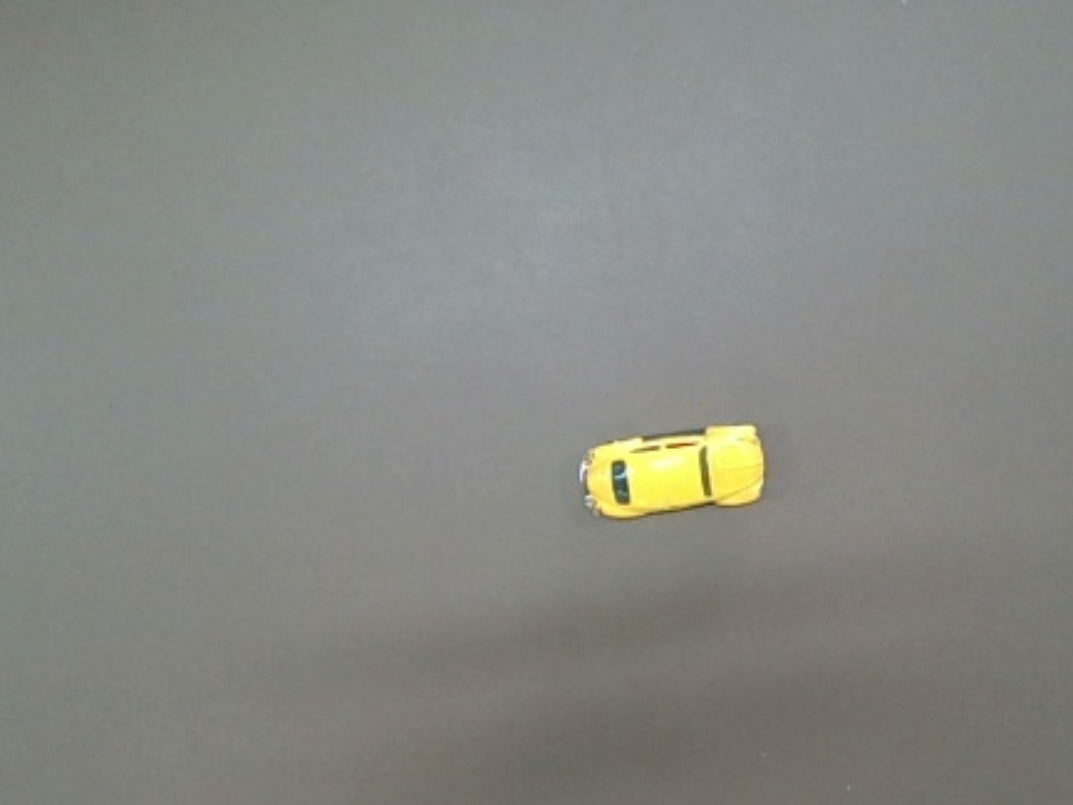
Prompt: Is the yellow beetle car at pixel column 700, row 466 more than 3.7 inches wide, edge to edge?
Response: Nope.

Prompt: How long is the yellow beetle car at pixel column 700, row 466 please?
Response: 4.3 inches.

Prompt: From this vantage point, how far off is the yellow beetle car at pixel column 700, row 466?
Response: 22.1 inches.

